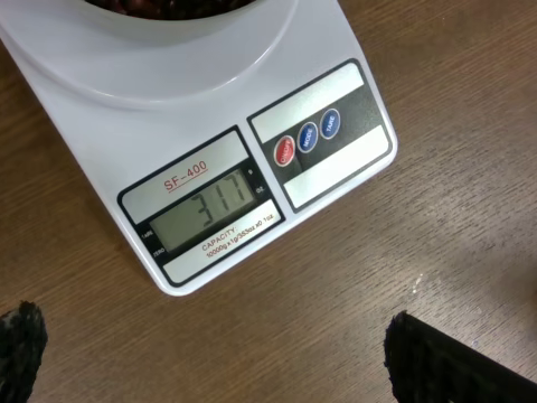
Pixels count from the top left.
how to center the jaws on the scale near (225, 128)? left or right, up or down, how much
[A] 0 in right, 1 in down [B] 0 in right, 1 in up
[B] 0 in right, 1 in up
Would the gripper still be short of the scale after advancing 2.3 in in the direction it points?
[A] No [B] Yes
[B] Yes
Question for the scene: gripper goes 5 in ahead in its facing direction — is the display near (225, 196) still beyond it?
[A] No [B] Yes
[A] No
